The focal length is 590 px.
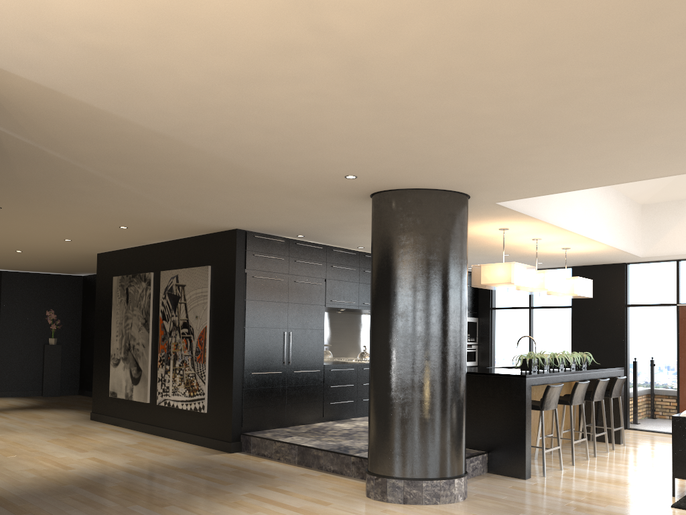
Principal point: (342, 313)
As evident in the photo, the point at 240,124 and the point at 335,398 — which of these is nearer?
the point at 240,124

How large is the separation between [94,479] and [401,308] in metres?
3.41

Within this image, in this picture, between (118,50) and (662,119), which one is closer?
(118,50)

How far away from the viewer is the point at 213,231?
24.5 ft

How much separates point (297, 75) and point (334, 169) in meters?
1.66

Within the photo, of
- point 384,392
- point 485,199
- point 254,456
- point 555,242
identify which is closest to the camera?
point 384,392

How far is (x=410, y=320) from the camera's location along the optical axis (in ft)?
16.9

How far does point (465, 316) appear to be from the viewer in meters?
5.34

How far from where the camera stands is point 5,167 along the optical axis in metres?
4.76

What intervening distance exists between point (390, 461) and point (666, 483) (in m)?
3.03

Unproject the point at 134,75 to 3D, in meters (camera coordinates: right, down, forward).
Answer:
(-1.06, -1.21, 3.01)

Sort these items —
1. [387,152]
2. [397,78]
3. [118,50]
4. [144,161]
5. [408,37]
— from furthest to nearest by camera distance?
[144,161] > [387,152] > [397,78] > [118,50] > [408,37]

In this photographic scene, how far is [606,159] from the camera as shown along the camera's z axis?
427 cm

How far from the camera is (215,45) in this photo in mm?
2688

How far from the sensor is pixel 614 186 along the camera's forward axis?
8152 millimetres

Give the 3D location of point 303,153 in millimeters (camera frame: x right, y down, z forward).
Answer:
(-282, -1153, 4256)

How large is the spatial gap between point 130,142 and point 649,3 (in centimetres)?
319

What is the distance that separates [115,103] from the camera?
3.38 m

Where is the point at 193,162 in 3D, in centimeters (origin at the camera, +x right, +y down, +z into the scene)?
(-114, -116, 452)

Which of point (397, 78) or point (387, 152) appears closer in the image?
point (397, 78)

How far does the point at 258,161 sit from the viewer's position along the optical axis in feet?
14.6

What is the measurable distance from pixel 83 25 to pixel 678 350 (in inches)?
370

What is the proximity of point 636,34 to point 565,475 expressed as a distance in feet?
16.0
